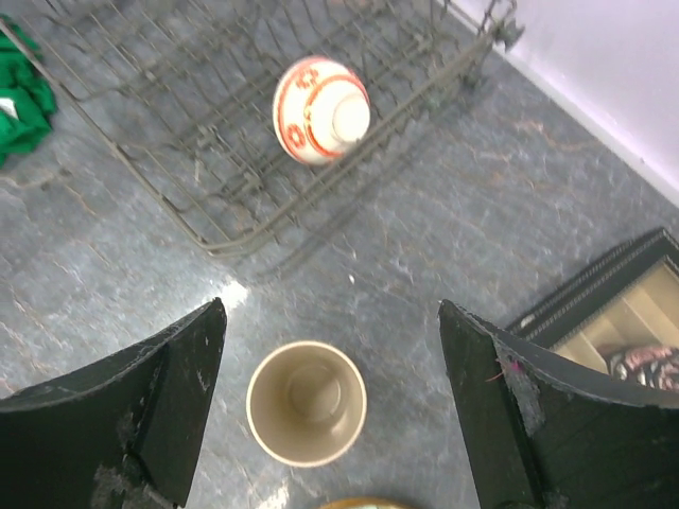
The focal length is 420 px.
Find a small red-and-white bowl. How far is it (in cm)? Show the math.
Position in the image: (321, 103)
Edges: (282, 146), (354, 74)
Size in the image = √((354 − 282)² + (146 − 74)²) = 102 px
Actual size ≈ 10.4 cm
Distance = focal length × actual size ÷ size in the image = 420 × 10.4 ÷ 102 = 42.8 cm
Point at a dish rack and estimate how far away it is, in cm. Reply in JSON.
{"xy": [173, 79], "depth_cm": 51.8}
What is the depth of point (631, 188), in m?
0.494
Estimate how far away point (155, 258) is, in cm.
45.8
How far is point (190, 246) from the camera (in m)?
0.463
